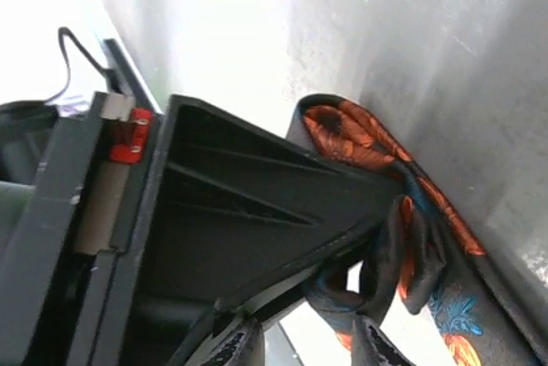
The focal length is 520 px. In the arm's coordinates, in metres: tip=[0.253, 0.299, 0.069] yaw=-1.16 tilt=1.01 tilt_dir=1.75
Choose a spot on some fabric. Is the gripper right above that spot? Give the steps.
Fabric: pixel (424, 257)
Where the gripper would land: (364, 300)
Error right in the picture ≈ 0.000 m
Error up in the picture ≈ 0.007 m
Picture right, in the arm's axes = (cos(yaw), sin(yaw)) = (cos(-1.16), sin(-1.16)) = (0.399, -0.917)
Picture up, in the arm's axes = (-sin(yaw), cos(yaw)) = (0.917, 0.399)
Move = error right · picture right + error up · picture up = 0.000 · (0.399, -0.917) + 0.007 · (0.917, 0.399) = (0.006, 0.003) m
Target = tip + move = (0.253, 0.299) + (0.006, 0.003) = (0.259, 0.302) m
Distance to move = √(0.006² + 0.003²) = 0.007 m
Lined up (within 0.02 m)? 0.007 < 0.02, so yes
